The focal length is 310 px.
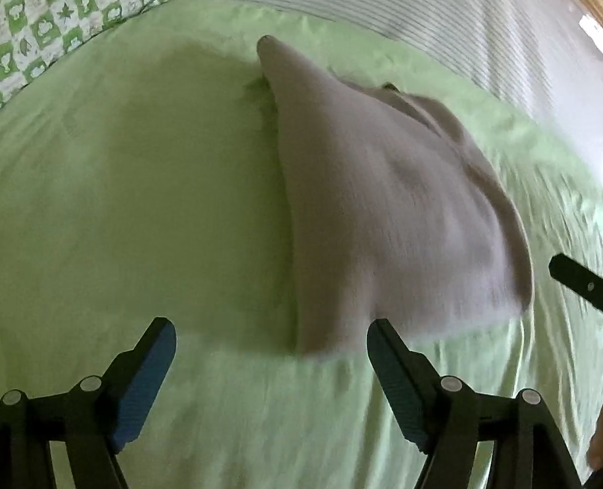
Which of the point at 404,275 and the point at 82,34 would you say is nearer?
the point at 404,275

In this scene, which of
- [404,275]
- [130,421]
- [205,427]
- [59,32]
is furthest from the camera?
[59,32]

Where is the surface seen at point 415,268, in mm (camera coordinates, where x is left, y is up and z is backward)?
(-74, -16, -189)

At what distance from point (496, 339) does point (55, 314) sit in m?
0.37

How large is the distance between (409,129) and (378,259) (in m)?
0.14

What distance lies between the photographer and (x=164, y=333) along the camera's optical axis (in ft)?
0.31

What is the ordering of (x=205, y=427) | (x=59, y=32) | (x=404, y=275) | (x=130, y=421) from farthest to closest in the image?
1. (x=59, y=32)
2. (x=404, y=275)
3. (x=205, y=427)
4. (x=130, y=421)

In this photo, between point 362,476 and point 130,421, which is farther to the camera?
point 362,476

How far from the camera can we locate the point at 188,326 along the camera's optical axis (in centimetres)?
17.8

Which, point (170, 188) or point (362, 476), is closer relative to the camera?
point (362, 476)

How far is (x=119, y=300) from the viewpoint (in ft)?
0.56

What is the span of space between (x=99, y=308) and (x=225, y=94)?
0.23 meters

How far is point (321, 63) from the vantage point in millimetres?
344

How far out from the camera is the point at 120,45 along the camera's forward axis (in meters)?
0.27

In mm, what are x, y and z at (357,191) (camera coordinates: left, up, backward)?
(-36, 34, -193)

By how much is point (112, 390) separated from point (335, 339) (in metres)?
0.12

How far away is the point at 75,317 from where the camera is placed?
15.5cm

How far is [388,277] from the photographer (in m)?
0.18

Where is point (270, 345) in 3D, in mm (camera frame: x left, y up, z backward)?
(19, -64, -186)

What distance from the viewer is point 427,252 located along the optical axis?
0.20 m

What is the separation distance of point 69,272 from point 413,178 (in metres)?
0.26

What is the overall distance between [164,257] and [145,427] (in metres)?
0.12

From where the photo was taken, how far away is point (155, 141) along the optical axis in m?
0.23
